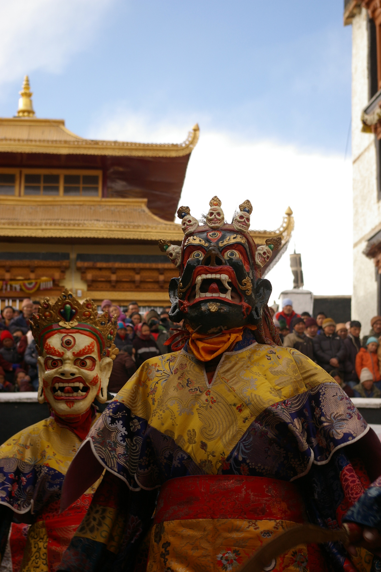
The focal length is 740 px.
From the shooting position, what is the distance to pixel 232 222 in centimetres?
372

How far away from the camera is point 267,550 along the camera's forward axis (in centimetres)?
224

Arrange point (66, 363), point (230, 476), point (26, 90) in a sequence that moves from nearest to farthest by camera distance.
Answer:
point (230, 476), point (66, 363), point (26, 90)

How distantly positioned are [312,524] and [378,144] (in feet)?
51.5

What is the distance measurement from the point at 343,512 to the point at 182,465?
0.70 m

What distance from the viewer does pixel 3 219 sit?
18234 mm

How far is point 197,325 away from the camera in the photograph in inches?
136

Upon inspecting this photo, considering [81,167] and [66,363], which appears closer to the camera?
[66,363]

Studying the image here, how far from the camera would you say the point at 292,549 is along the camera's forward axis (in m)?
3.02

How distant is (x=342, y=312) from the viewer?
19.9 metres

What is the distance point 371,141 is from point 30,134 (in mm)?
9399

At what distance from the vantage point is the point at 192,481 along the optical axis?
3.15 m

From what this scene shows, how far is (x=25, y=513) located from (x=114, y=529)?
1.07m

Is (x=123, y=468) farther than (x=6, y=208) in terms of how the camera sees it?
No

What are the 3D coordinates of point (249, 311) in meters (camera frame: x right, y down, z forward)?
(0.28, 0.12, 3.50)

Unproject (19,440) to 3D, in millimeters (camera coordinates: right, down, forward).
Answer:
(-1029, 927, 4426)

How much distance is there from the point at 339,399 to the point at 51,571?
2.04 meters

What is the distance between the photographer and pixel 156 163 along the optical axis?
66.4 feet

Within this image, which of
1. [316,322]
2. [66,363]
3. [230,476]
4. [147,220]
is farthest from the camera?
[147,220]

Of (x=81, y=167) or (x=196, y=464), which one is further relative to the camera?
(x=81, y=167)

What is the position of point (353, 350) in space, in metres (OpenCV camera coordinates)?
(2.00, 0.79, 9.00)

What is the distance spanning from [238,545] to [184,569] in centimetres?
24

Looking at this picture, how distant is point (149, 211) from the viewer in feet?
63.3
